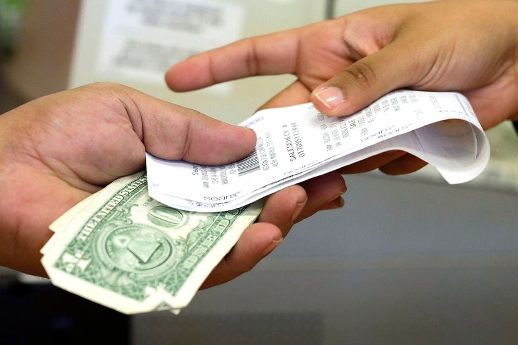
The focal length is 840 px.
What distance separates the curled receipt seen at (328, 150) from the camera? 17.2 in, roughly.
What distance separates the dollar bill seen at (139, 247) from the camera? 15.8 in, roughly.
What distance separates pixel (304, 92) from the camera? 21.5 in, roughly.
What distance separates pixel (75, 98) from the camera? 17.1 in, roughly.
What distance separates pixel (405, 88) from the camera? 18.8 in, roughly.
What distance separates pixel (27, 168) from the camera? 16.6 in, roughly.
